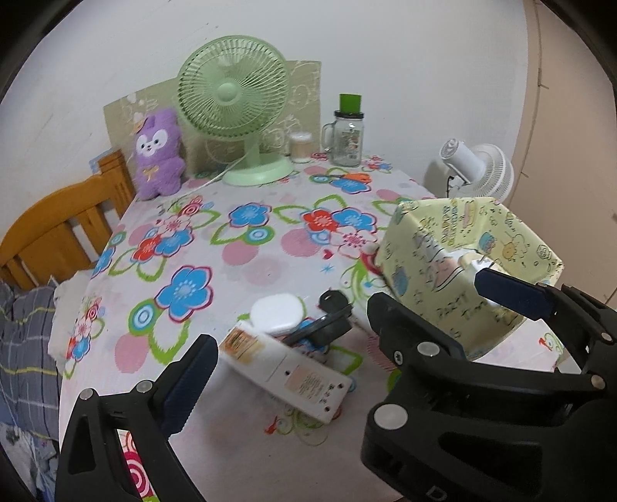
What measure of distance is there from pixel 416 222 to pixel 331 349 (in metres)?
0.144

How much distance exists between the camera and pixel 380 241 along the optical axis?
0.337 meters

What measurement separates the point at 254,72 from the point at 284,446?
49.3 cm

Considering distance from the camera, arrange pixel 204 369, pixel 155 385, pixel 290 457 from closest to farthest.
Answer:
pixel 155 385, pixel 204 369, pixel 290 457

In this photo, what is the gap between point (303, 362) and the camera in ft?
0.626

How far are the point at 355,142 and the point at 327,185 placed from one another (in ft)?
0.516

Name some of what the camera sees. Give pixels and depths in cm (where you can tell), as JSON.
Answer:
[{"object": "flat white oval plastic case", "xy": [278, 313], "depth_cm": 22.9}, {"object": "black clip", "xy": [334, 309]}, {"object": "long white plastic power strip", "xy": [285, 375], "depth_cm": 18.2}, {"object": "flowered tablecloth", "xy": [239, 247], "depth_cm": 32.7}]

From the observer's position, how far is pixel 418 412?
0.131ft

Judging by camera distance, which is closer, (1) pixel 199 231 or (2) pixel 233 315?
(2) pixel 233 315

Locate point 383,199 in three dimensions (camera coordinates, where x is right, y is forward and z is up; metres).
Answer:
(0.139, 0.429, 0.136)

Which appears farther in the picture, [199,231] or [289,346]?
[199,231]

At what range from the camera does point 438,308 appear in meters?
0.183

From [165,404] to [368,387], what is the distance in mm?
176

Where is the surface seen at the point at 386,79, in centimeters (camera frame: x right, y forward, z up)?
(22.7, 51.4, 56.9)

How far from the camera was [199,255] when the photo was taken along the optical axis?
31.7 centimetres

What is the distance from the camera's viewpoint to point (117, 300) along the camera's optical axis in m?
0.254

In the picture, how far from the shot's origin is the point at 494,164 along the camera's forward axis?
553 millimetres

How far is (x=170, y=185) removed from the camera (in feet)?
1.517
